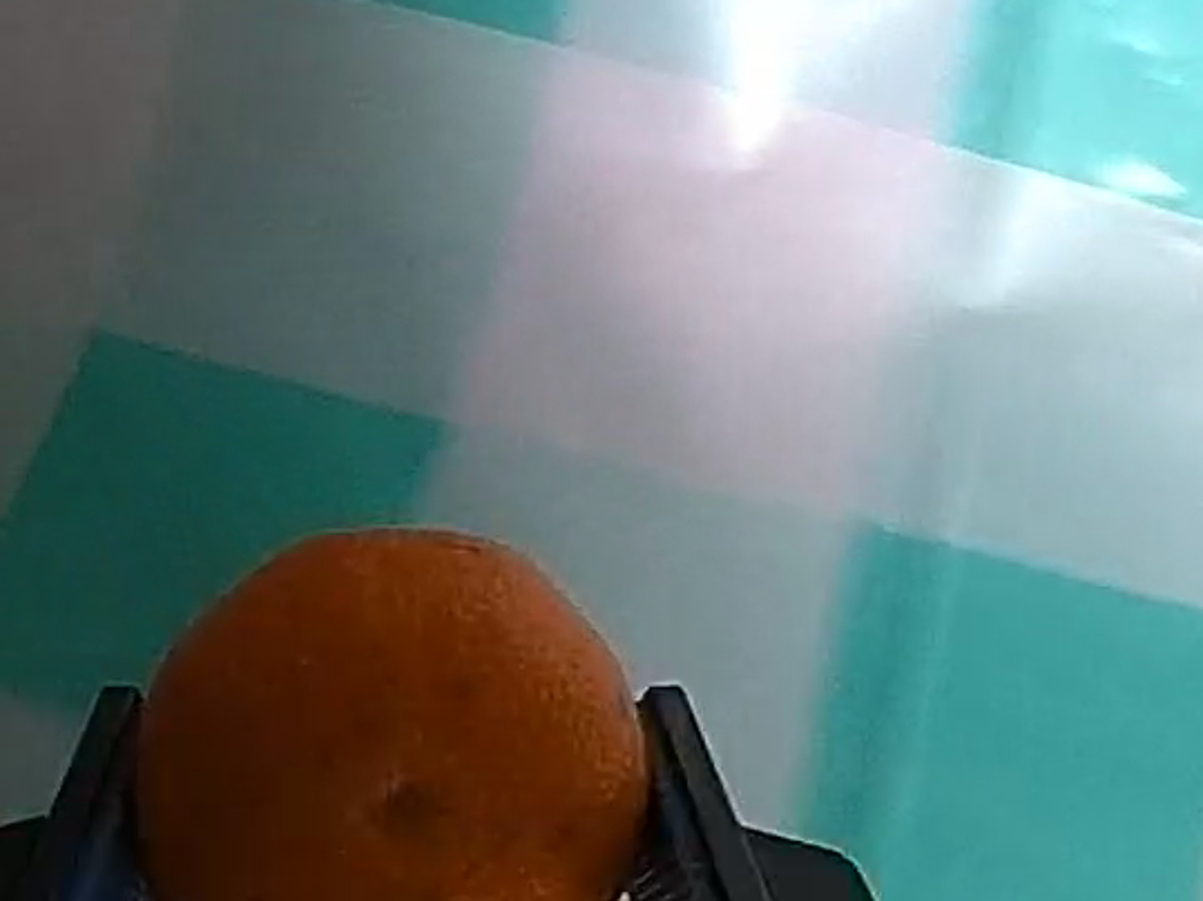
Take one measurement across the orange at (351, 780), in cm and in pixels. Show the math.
Actual span: about 4.2 cm
Endpoints: (132, 780), (648, 780)
Apparent span = 648 - 132 = 516 px
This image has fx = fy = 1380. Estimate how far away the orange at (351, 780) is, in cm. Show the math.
Distance from the camera = focal length * actual span / apparent span = 1380 * 4.2 / 516 = 11.2 cm
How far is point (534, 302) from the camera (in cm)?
18.8
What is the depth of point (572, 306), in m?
0.187
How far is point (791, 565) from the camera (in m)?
0.171
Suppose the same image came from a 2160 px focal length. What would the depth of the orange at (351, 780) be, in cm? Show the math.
Distance from the camera = focal length * actual span / apparent span = 2160 * 4.2 / 516 = 17.6 cm
